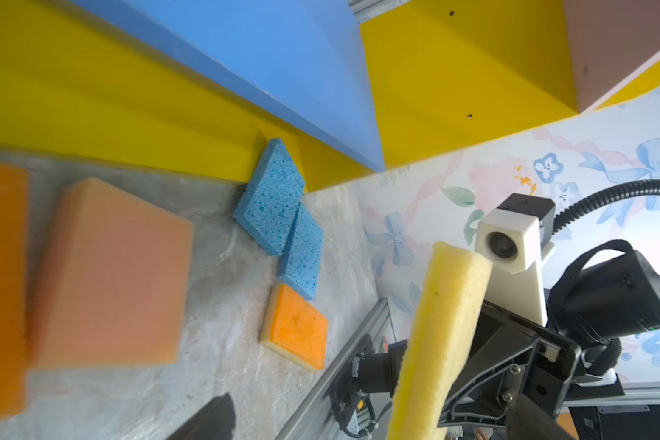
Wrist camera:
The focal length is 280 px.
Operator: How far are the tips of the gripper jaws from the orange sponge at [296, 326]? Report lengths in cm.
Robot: 28.0
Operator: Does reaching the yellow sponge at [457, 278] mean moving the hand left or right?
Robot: right
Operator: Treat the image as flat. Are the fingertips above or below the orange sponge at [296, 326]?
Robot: below
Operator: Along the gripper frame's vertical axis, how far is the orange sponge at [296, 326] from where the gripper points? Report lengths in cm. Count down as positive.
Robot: 15.4
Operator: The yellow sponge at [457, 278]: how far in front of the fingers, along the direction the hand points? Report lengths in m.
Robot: 0.043
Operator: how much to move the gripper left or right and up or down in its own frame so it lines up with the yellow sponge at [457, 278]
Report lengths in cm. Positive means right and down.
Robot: [3.9, -2.1]
